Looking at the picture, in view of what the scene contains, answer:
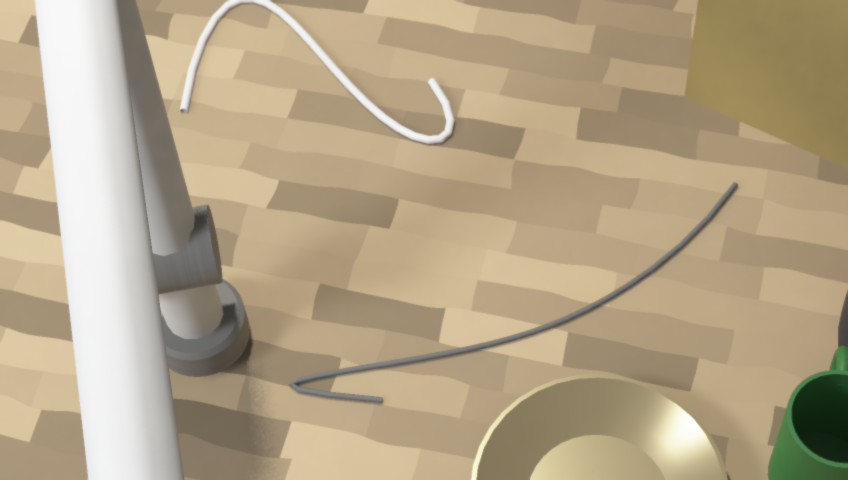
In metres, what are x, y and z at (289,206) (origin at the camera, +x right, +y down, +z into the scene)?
(-0.106, -0.027, 1.283)

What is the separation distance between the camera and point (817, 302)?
3.982 feet

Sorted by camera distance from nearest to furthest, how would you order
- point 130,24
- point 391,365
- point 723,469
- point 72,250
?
point 72,250, point 130,24, point 723,469, point 391,365

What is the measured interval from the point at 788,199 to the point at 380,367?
34.5 cm

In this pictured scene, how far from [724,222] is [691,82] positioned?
12.2 centimetres

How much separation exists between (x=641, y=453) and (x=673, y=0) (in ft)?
1.374

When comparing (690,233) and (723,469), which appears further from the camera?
(690,233)

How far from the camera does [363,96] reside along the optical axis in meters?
1.327

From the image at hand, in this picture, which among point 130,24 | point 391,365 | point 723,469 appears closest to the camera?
point 130,24

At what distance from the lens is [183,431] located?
1.186 meters

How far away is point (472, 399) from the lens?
1187 millimetres

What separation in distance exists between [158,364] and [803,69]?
638 mm

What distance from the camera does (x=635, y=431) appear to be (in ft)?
3.802

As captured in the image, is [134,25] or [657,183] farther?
[657,183]

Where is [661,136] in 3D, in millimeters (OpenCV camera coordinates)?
(190, -83, 1299)

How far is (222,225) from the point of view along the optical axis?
1277 millimetres

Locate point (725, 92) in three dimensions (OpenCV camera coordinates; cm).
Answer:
(23.9, -11.7, 128.3)

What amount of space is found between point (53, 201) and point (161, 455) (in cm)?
61.0

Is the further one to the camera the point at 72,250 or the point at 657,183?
the point at 657,183

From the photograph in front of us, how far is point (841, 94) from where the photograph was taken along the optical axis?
1.207m

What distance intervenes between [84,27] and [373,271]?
46.3 centimetres

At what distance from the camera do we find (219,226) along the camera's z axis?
1.277 metres

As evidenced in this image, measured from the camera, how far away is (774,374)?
1.185 metres
